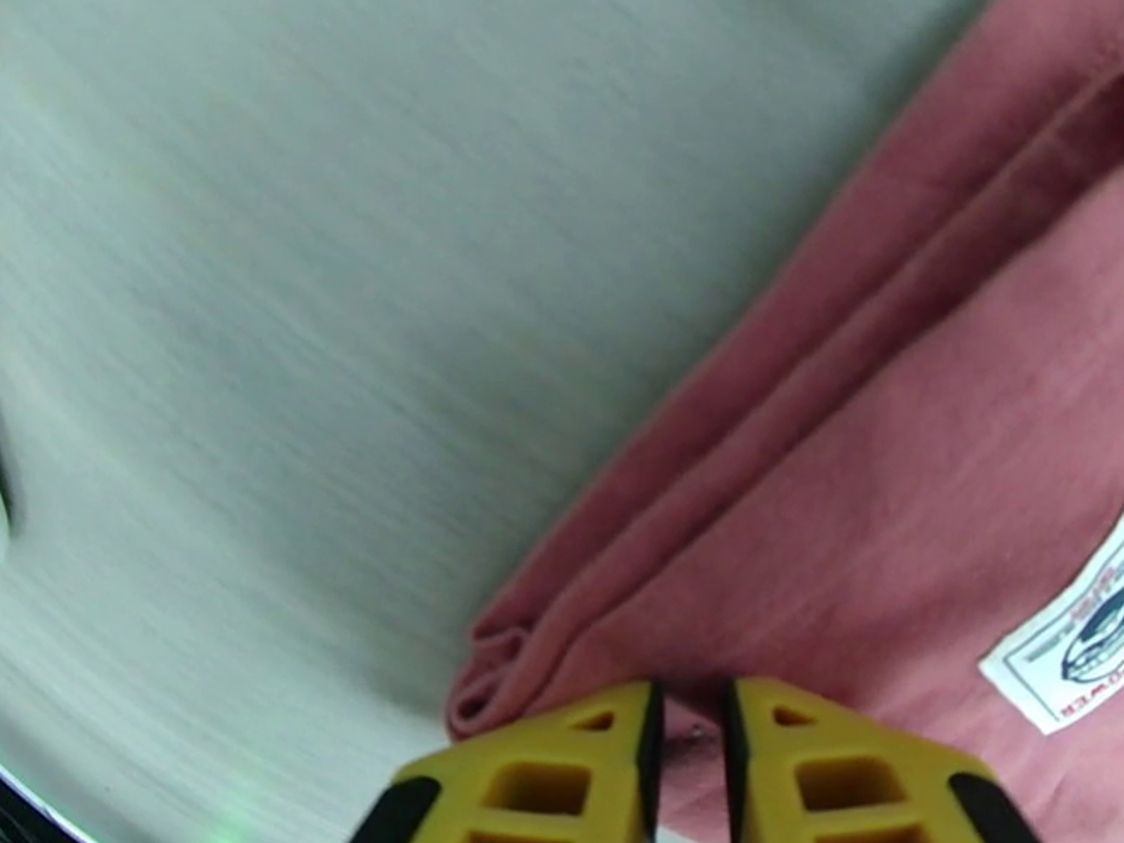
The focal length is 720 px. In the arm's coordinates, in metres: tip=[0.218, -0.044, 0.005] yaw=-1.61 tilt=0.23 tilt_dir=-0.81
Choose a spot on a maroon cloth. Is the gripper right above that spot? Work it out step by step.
Maroon cloth: at (1060, 295)
Going straight down, the gripper lands at: (685, 721)
Offset right in the picture ~ 0.044 m
Offset up in the picture ~ 0.059 m
Picture right, in the arm's axes = (cos(yaw), sin(yaw)) = (cos(-1.61), sin(-1.61)) = (-0.039, -0.999)
Picture up, in the arm's axes = (-sin(yaw), cos(yaw)) = (0.999, -0.039)
Move = offset right * picture right + offset up * picture up = 0.044 * (-0.039, -0.999) + 0.059 * (0.999, -0.039) = (0.057, -0.046) m
New position = tip + move = (0.218, -0.044) + (0.057, -0.046) = (0.275, -0.090) m
Length of the move = sqrt(0.057**2 + (-0.046)**2) = 0.073 m
Lined up (within 0.02 m)? 0.073 >= 0.02, so no
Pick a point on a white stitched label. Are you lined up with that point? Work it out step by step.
White stitched label: at (1087, 644)
Going straight down, the gripper lands at: (685, 721)
Offset right in the picture ~ 0.069 m
Offset up in the picture ~ 0.000 m
Picture right, in the arm's axes = (cos(yaw), sin(yaw)) = (cos(-1.61), sin(-1.61)) = (-0.039, -0.999)
Picture up, in the arm's axes = (-sin(yaw), cos(yaw)) = (0.999, -0.039)
Move = offset right * picture right + offset up * picture up = 0.069 * (-0.039, -0.999) + 0.000 * (0.999, -0.039) = (-0.003, -0.069) m
New position = tip + move = (0.218, -0.044) + (-0.003, -0.069) = (0.215, -0.113) m
Length of the move = sqrt((-0.003)**2 + (-0.069)**2) = 0.069 m
Lined up (within 0.02 m)? 0.069 >= 0.02, so no
